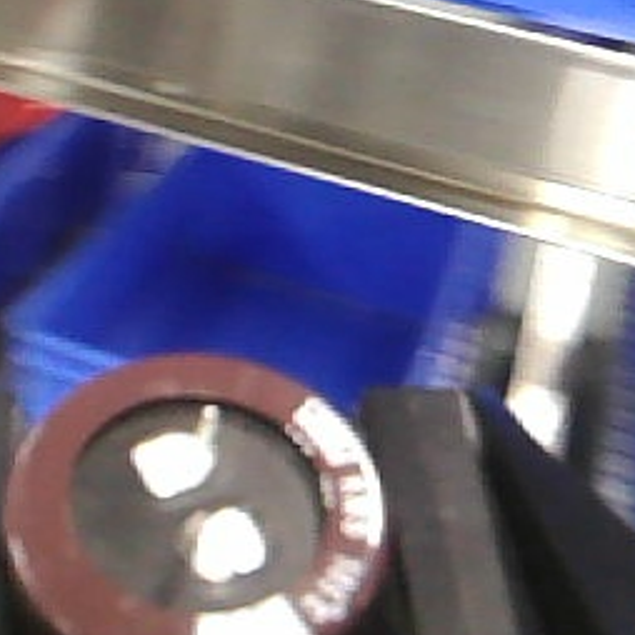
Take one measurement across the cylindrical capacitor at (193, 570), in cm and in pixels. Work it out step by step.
True span ≈ 2.8 cm
Opposite edges: (13, 570), (381, 570)
Span in pixels = 381 - 13 = 368 px
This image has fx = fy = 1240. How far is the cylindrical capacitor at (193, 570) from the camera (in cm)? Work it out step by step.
Depth = focal length * true span / span in pixels = 1240 * 2.8 / 368 = 9.4 cm
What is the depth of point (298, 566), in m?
0.095
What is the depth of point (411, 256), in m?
1.202
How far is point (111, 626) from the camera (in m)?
0.090
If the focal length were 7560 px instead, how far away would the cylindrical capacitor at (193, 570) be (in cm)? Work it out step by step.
Depth = focal length * true span / span in pixels = 7560 * 2.8 / 368 = 57.5 cm
